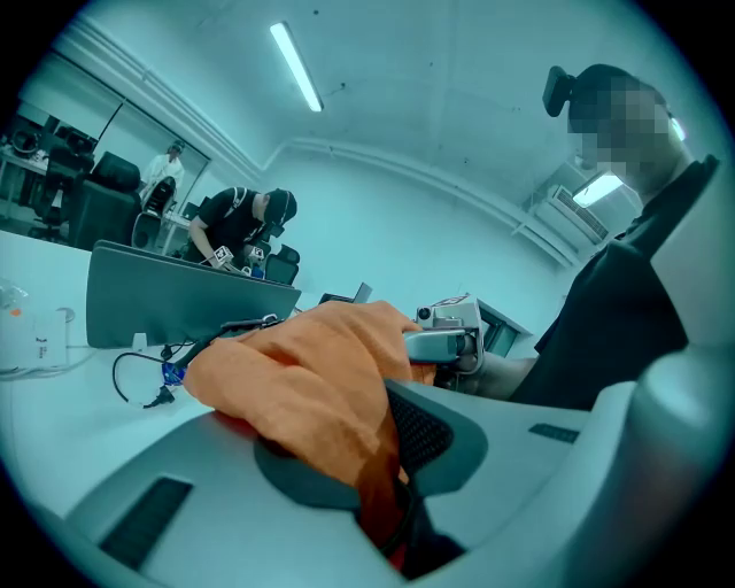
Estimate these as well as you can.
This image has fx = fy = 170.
sensor-to-point at (x=386, y=230) distance: 218 centimetres
the point at (x=384, y=147) camera distance: 216 centimetres
measured distance the point at (x=477, y=296) to the point at (x=403, y=278): 96 centimetres
the point at (x=477, y=296) camera distance: 196 centimetres
